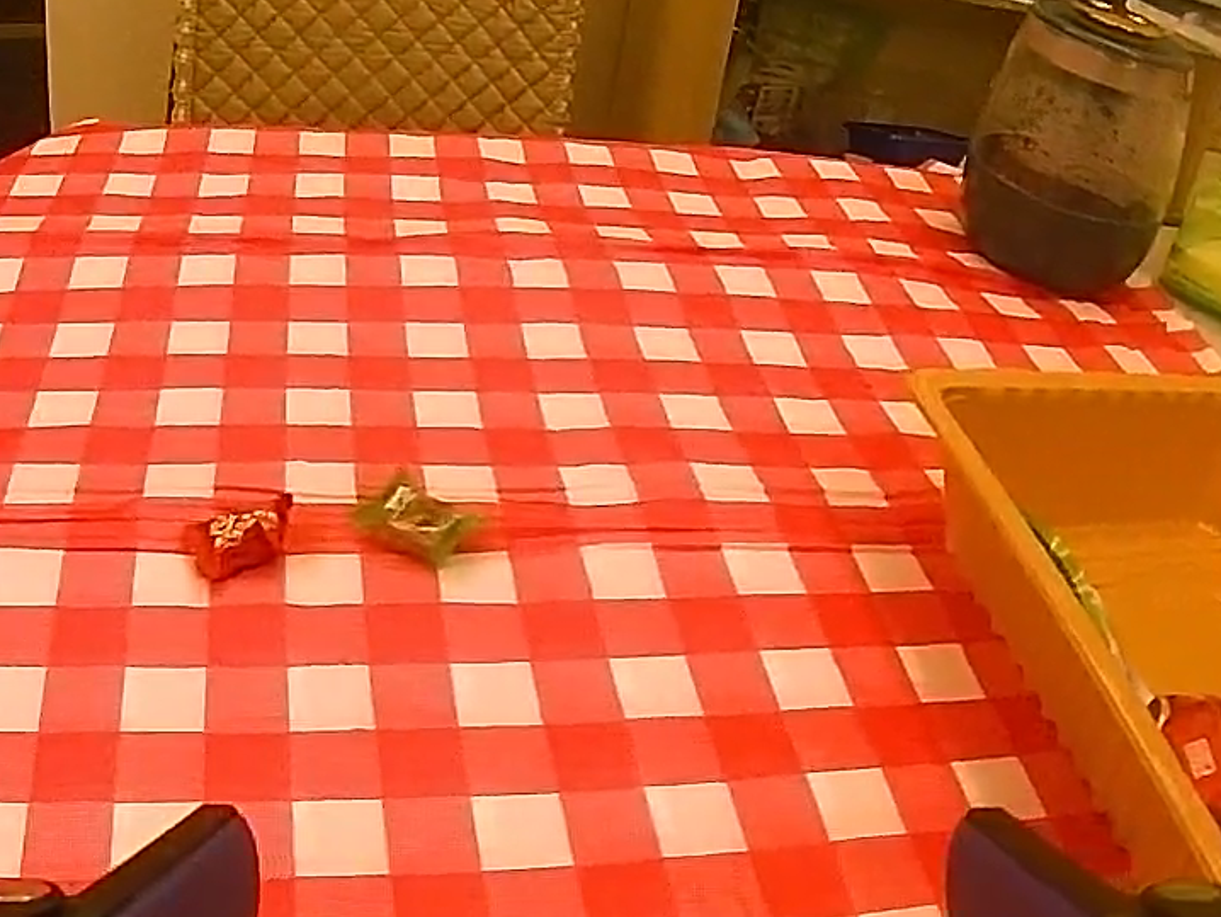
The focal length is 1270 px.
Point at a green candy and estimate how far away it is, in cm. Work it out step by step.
Location: (412, 521)
Edges: (367, 493), (466, 548)
Size in pixels = √((466 − 367)² + (548 − 493)²) = 113 px
True size ≈ 4.2 cm
Depth = focal length × true size / size in pixels = 1270 × 4.2 / 113 = 47.2 cm
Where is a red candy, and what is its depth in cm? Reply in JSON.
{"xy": [237, 535], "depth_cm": 43.2}
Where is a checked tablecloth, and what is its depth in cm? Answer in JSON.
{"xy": [126, 667], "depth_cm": 39.5}
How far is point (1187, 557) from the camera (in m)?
0.529
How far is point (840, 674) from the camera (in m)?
0.444
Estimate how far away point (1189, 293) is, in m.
0.748
